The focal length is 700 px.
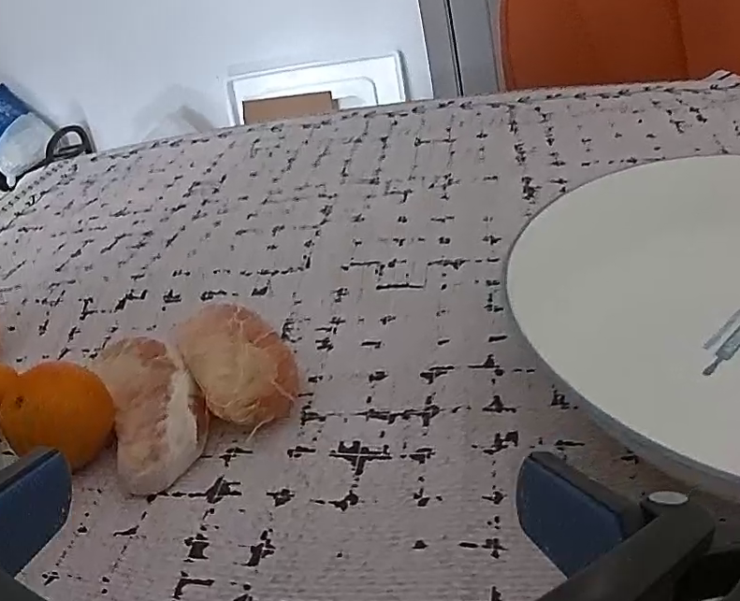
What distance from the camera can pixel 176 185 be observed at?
0.48 metres

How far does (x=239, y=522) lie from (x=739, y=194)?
0.808ft

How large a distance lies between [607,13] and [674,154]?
410 mm

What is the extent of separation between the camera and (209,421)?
0.24 meters

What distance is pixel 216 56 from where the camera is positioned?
1.76 m

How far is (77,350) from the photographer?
1.025ft

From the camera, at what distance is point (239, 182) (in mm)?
461

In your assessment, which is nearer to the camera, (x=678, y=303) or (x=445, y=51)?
(x=678, y=303)

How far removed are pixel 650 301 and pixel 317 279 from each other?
151mm

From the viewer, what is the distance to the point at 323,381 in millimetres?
261

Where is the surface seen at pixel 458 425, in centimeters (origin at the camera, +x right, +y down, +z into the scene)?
(3.0, 4.1, 22.8)

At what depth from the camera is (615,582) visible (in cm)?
7.0

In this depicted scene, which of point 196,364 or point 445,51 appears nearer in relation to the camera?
point 196,364

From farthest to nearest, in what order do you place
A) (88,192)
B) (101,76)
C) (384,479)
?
(101,76) → (88,192) → (384,479)

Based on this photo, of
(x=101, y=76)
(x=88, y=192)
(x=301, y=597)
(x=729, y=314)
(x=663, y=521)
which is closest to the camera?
(x=663, y=521)

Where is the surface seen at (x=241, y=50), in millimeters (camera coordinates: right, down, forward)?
(-329, -663, 1742)

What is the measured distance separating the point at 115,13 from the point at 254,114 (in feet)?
1.63

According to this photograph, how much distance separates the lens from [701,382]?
21.9 cm

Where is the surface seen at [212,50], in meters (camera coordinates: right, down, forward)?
(-0.409, -0.671, 1.751)

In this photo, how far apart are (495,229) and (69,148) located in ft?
5.92

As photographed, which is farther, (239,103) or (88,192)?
(239,103)

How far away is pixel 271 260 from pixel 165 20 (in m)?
1.64

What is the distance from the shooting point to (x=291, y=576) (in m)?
0.18
